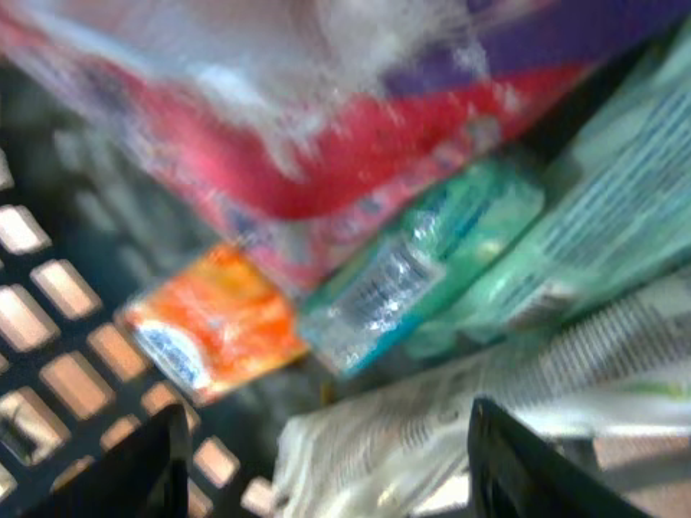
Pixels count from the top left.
Measured from the camera, the closer of the surface at column 621, row 268 and the surface at column 163, row 373 is the surface at column 621, row 268.
Looking at the surface at column 357, row 295 and the surface at column 648, row 134, the camera sits closer to the surface at column 648, row 134.
The depth at the surface at column 326, row 121 is 9.7 cm.
The nearer to the camera, of the surface at column 376, row 253 and the surface at column 477, row 150, is the surface at column 477, row 150.
The actual distance between the surface at column 621, row 268 and the surface at column 376, row 253 is close to 6.0 cm.
